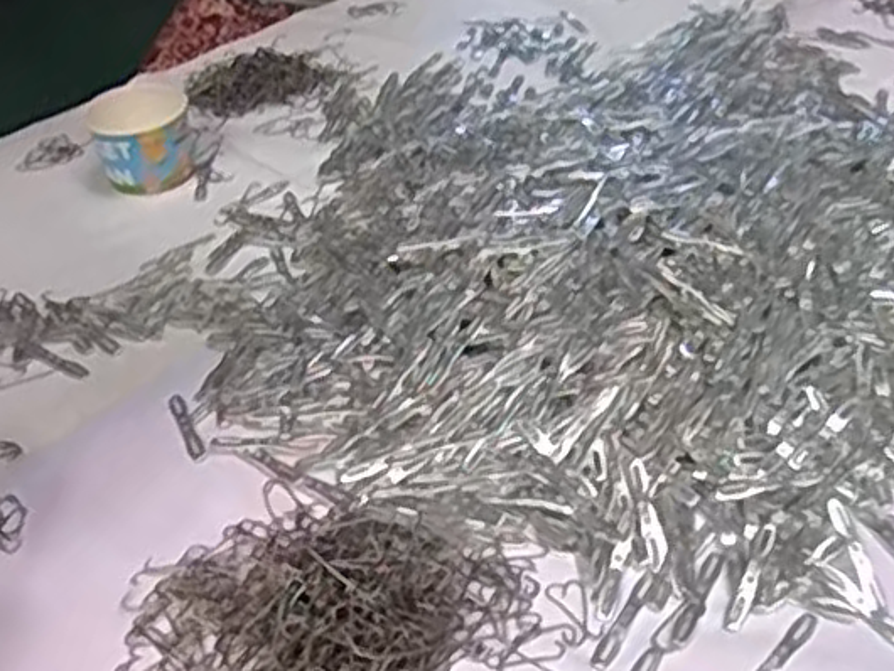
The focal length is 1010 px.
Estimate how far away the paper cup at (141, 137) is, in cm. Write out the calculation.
Edges: (141, 81), (141, 195)
True span: about 10.9 cm
Span in the image = 195 - 81 = 114 px
Depth = focal length * true span / span in the image = 1010 * 10.9 / 114 = 96.6 cm
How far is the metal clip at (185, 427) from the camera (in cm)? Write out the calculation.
Edges: (173, 395), (200, 458)
True span: about 4.8 cm
Span in the image = sqrt((200 - 173)^2 + (458 - 395)^2) = 69 px
Depth = focal length * true span / span in the image = 1010 * 4.8 / 69 = 70.3 cm
